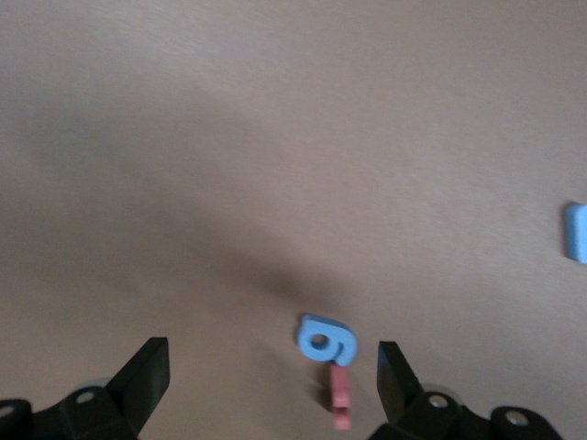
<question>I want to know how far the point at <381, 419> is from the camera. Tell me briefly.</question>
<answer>About 217 millimeters.</answer>
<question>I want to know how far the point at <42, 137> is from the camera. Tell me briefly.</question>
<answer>About 196 millimeters.</answer>
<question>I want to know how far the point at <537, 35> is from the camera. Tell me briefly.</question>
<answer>About 179 millimeters.</answer>
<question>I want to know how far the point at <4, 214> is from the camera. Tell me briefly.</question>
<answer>About 204 millimeters.</answer>
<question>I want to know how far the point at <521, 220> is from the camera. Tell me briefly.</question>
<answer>About 195 millimeters.</answer>
